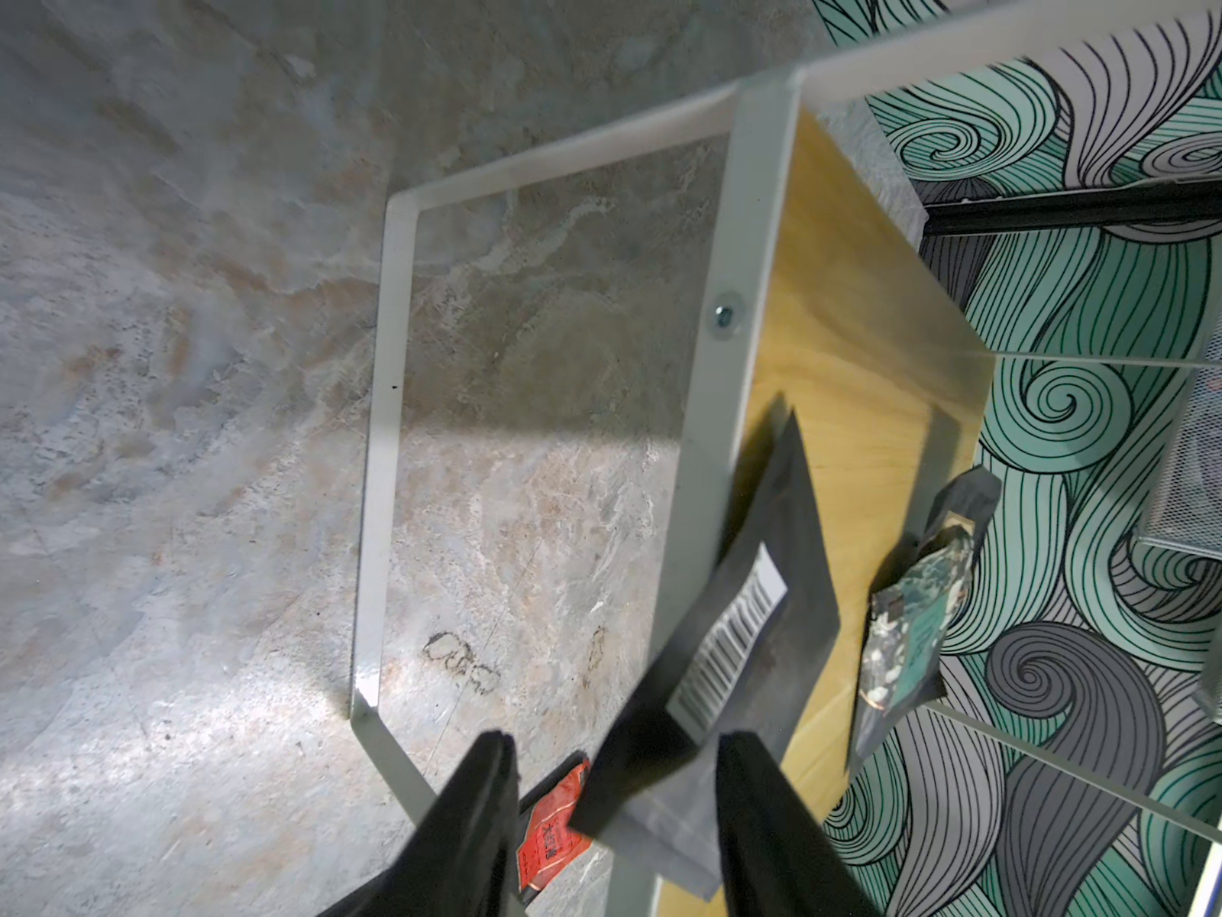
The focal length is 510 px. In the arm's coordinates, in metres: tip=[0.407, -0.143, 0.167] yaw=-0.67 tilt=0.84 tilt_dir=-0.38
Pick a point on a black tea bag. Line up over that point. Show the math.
Black tea bag: at (751, 635)
Where the gripper would land: (618, 758)
Error right in the picture ≈ 0.026 m
Error up in the picture ≈ 0.018 m
Picture right, in the arm's axes = (cos(yaw), sin(yaw)) = (cos(-0.67), sin(-0.67)) = (0.784, -0.621)
Picture up, in the arm's axes = (-sin(yaw), cos(yaw)) = (0.621, 0.784)
Move = error right × picture right + error up × picture up = 0.026 × (0.784, -0.621) + 0.018 × (0.621, 0.784) = (0.032, -0.002) m
Goal = tip + move = (0.407, -0.143) + (0.032, -0.002) = (0.439, -0.145) m
Distance to move = √(0.032² + (-0.002)²) = 0.032 m
Lined up to begin with (within 0.02 m)? 0.032 ≥ 0.02, so no
